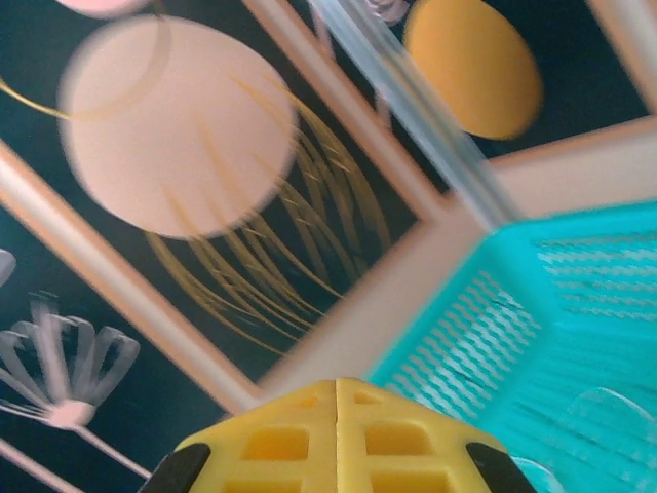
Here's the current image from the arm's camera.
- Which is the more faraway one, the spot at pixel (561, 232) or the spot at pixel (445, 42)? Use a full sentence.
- Seen from the camera, of the spot at pixel (561, 232) and the spot at pixel (445, 42) the further one is the spot at pixel (445, 42).
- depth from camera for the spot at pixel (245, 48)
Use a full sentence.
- Judging by eye, the spot at pixel (245, 48) is 0.488 m from the camera.
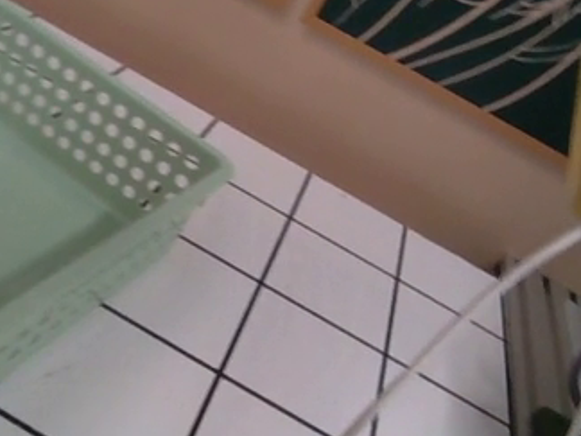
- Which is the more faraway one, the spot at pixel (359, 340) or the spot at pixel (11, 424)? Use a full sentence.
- Seen from the camera, of the spot at pixel (359, 340) and the spot at pixel (11, 424) the further one is the spot at pixel (359, 340).
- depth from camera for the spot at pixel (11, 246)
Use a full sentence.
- Judging by eye, the spot at pixel (11, 246) is 0.405 m from the camera.
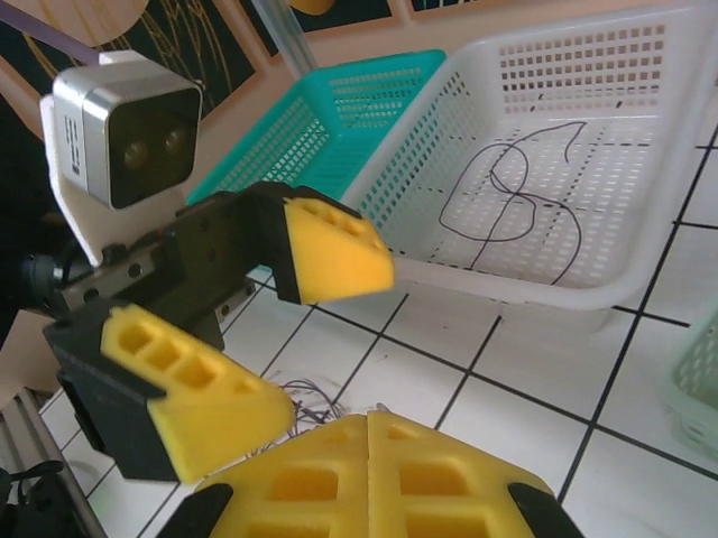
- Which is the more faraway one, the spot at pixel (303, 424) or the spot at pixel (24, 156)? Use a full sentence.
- Seen from the camera, of the spot at pixel (303, 424) and the spot at pixel (24, 156) the further one is the spot at pixel (303, 424).
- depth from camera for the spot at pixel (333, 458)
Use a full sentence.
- Judging by eye, the spot at pixel (333, 458) is 0.071 m from the camera.
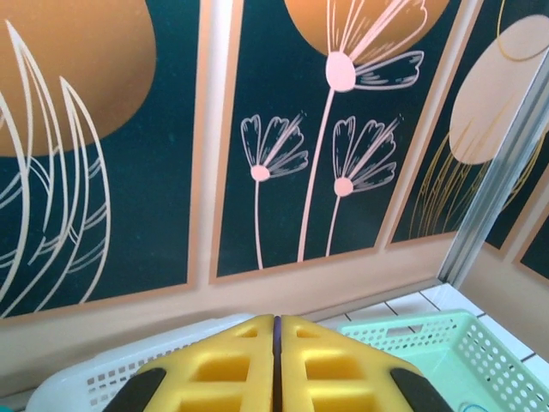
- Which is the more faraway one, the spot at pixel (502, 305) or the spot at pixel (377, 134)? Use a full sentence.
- Seen from the camera, of the spot at pixel (502, 305) and the spot at pixel (377, 134) the further one is the spot at pixel (502, 305).
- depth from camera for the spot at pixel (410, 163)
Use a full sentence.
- Judging by eye, the spot at pixel (410, 163) is 0.564 m from the camera.
